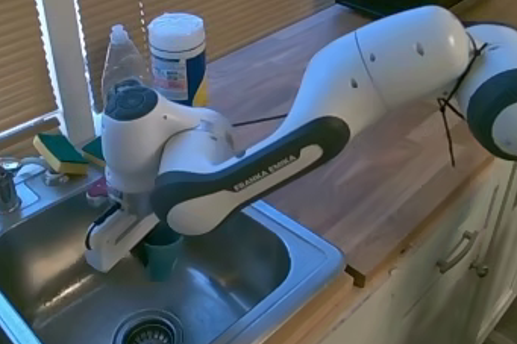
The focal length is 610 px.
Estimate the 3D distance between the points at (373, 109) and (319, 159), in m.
0.09
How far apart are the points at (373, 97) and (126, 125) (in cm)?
30.5
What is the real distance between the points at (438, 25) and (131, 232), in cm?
51.8
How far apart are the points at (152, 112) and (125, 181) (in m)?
0.12
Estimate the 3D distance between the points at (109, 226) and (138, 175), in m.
0.10
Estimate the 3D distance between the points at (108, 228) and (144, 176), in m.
0.10
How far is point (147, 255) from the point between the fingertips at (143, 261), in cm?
2.6
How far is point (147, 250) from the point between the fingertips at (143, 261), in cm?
3.7
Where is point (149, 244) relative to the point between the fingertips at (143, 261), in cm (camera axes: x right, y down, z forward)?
1.4, -3.5, -3.0
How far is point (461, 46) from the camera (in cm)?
66.9
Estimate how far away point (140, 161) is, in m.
0.80
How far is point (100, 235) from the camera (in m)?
0.84
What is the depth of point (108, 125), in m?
0.78
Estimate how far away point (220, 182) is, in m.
0.71
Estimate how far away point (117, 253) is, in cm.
88.2
